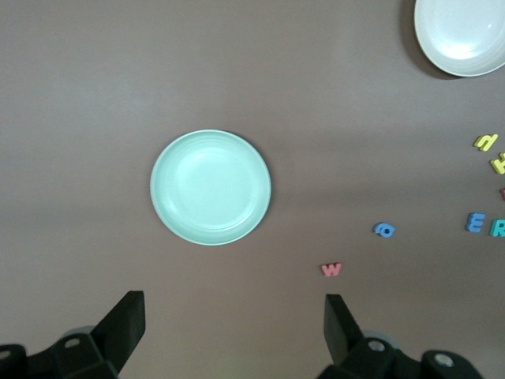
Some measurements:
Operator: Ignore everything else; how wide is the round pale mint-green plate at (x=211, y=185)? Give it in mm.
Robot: 202 millimetres.
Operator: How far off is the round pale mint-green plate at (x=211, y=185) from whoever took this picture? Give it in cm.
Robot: 54 centimetres.
